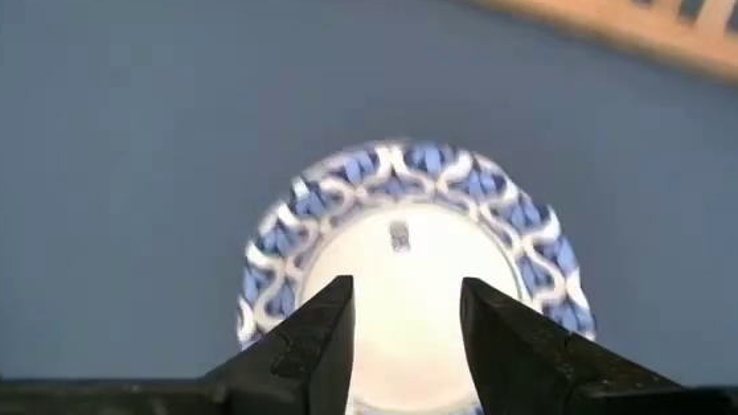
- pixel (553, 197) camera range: 25.3 centimetres
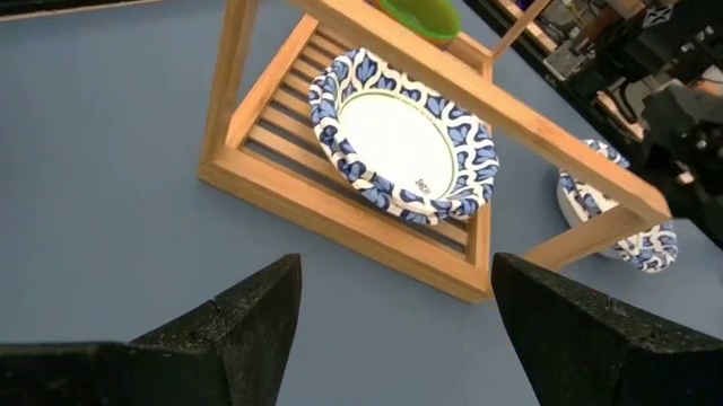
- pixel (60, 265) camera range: 20.1 centimetres
